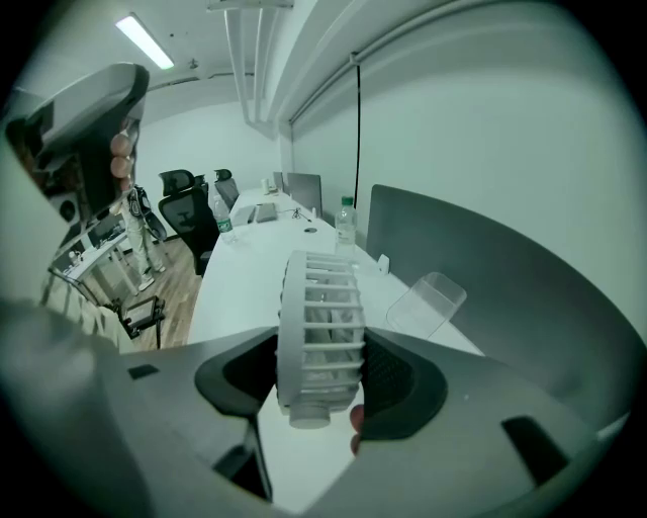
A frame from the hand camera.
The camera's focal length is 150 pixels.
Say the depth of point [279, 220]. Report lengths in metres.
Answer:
About 0.926m
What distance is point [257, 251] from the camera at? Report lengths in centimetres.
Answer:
About 60.4cm
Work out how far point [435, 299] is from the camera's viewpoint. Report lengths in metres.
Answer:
About 0.263m
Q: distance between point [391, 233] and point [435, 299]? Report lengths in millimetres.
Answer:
About 210mm
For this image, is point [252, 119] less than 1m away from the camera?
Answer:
No
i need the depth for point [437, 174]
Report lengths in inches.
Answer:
About 17.7in
